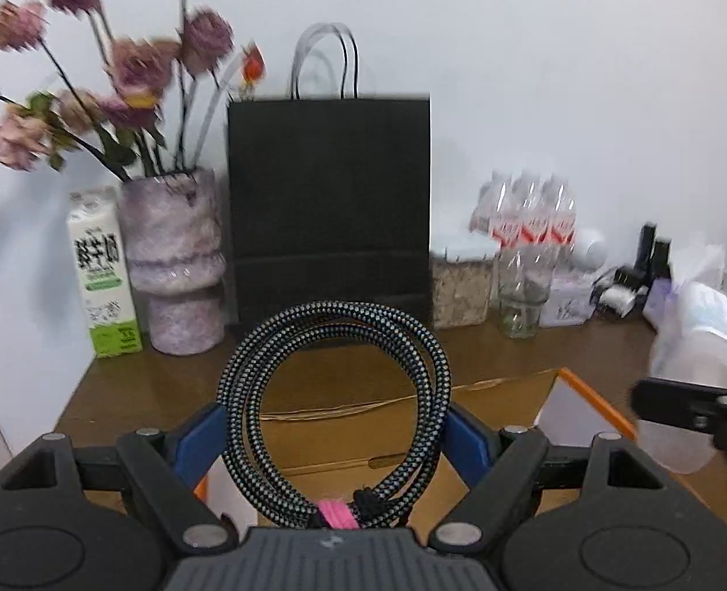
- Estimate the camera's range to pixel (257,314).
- 552 mm.
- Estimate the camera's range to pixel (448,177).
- 667 mm.
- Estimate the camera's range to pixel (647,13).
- 618 mm.
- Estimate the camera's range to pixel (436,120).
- 629 mm.
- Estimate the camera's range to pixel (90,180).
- 541 mm.
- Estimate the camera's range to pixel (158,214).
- 471 mm.
